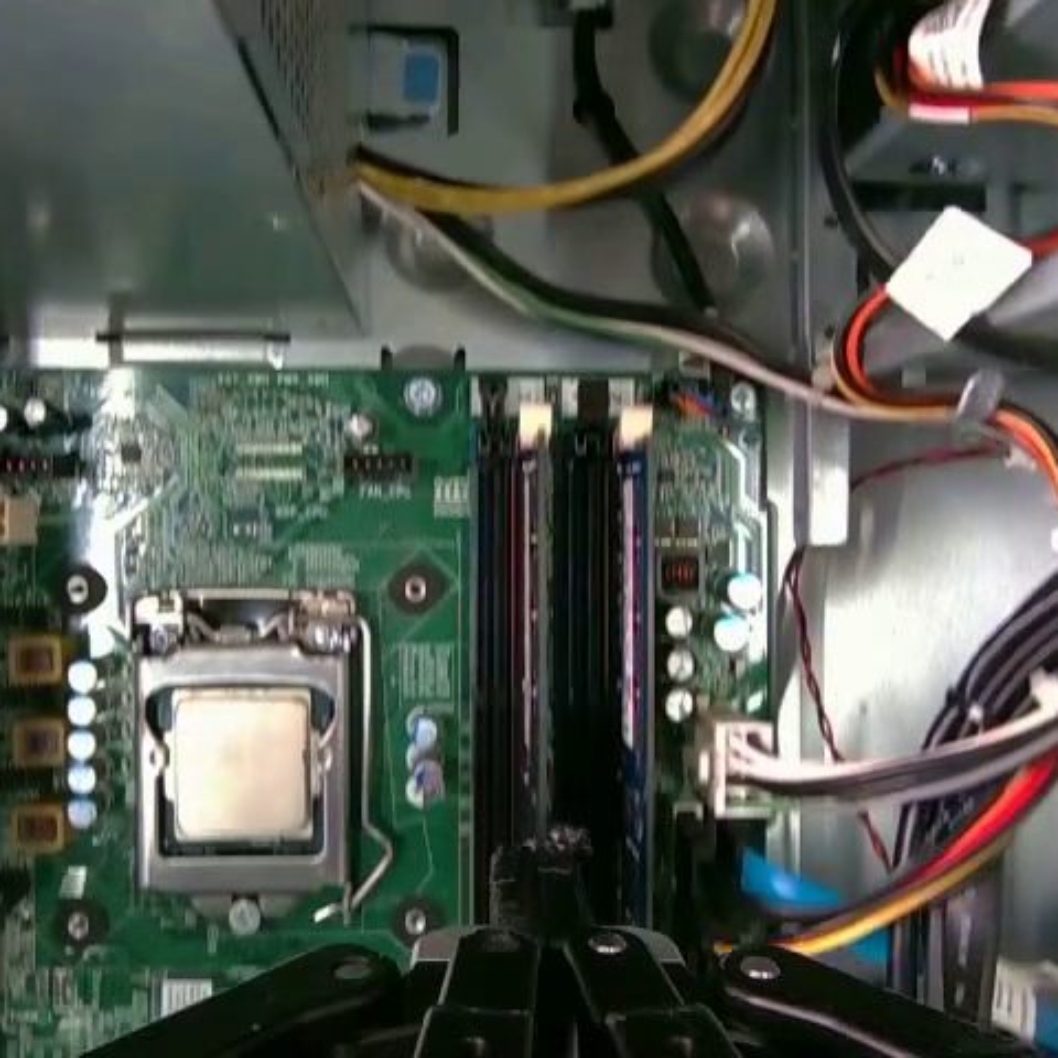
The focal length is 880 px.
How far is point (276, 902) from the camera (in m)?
0.193
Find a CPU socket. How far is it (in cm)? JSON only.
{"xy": [243, 671], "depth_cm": 19.0}
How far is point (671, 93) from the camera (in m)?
0.210
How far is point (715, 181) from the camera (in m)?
0.210
